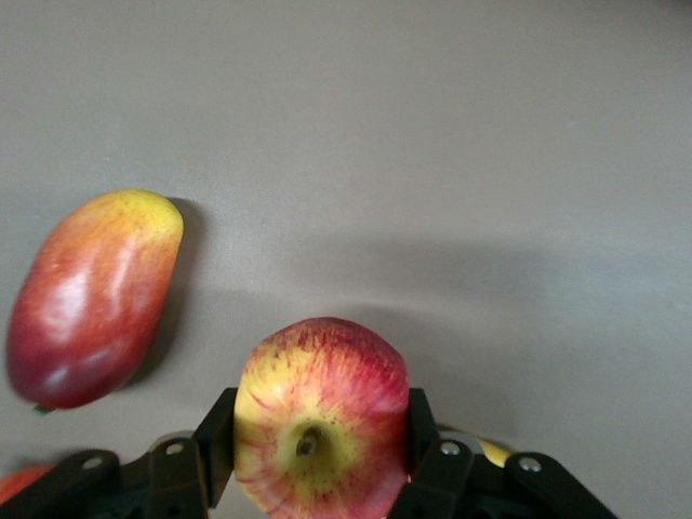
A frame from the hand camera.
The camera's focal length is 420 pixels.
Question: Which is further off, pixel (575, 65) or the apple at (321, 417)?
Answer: pixel (575, 65)

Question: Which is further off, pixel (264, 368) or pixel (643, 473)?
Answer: pixel (643, 473)

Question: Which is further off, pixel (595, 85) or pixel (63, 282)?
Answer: pixel (595, 85)

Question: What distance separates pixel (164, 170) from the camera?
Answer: 24.4 centimetres

